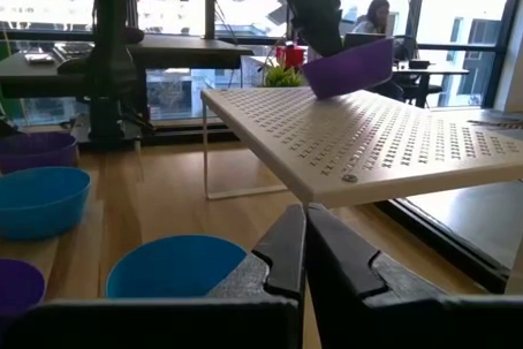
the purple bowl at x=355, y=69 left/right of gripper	right
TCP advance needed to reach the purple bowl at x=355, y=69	36 centimetres
